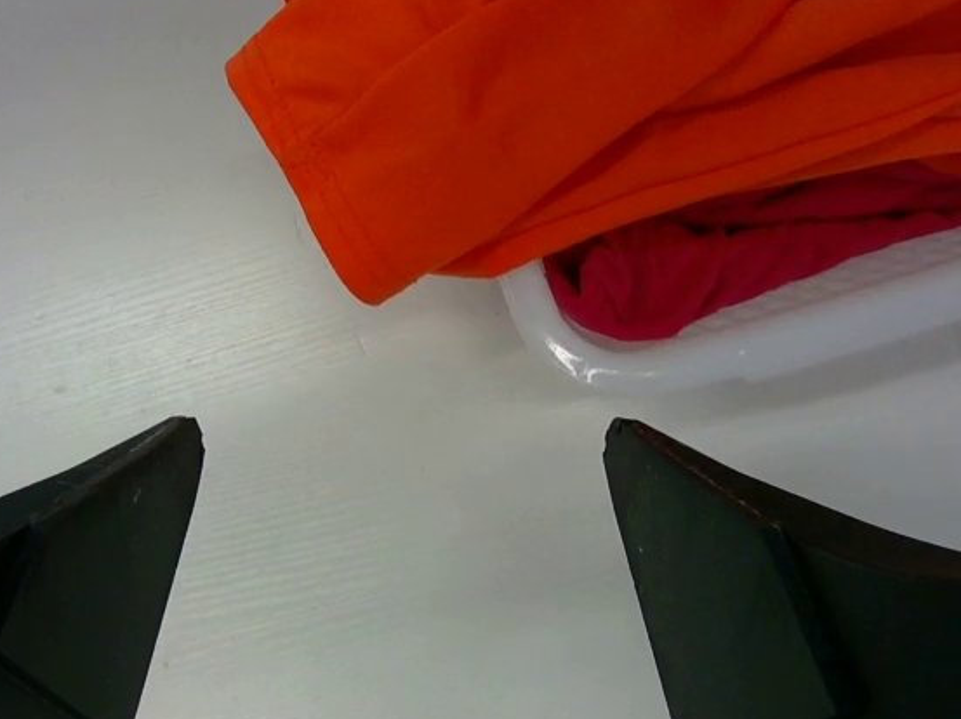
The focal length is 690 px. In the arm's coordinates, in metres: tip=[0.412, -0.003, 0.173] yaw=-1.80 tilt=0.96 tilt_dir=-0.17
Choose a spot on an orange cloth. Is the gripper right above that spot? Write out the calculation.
Orange cloth: at (477, 98)
Where the gripper would land: (438, 421)
Offset right in the image ≈ 0.019 m
Offset up in the image ≈ 0.095 m
Image right, in the arm's axes = (cos(yaw), sin(yaw)) = (cos(-1.80), sin(-1.80)) = (-0.227, -0.974)
Image up, in the arm's axes = (-sin(yaw), cos(yaw)) = (0.974, -0.227)
Move = offset right * image right + offset up * image up = 0.019 * (-0.227, -0.974) + 0.095 * (0.974, -0.227) = (0.088, -0.040) m
Goal = tip + move = (0.412, -0.003) + (0.088, -0.040) = (0.500, -0.043) m
Length of the move = sqrt(0.088^2 + (-0.040)^2) = 0.097 m
Lined up (within 0.02 m)? 0.097 >= 0.02, so no
